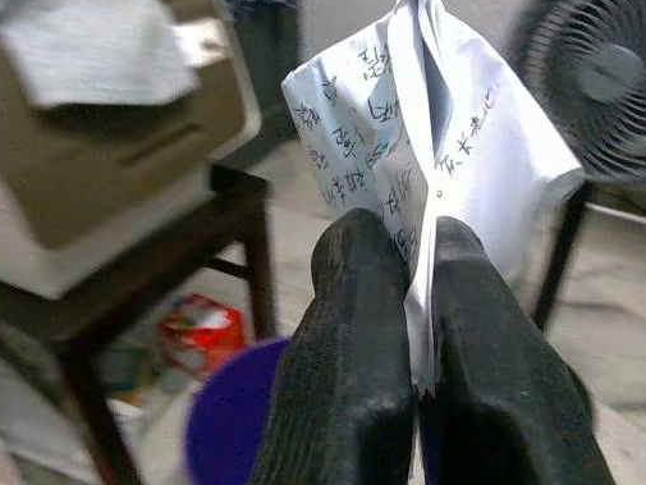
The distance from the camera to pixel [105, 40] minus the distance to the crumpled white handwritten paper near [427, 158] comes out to forty-two centimetres.
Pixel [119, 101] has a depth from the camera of fifty centimetres.
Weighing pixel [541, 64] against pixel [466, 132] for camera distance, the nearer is pixel [466, 132].
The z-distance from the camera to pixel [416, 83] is nine centimetres.
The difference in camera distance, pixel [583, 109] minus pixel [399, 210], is forty-nine centimetres.
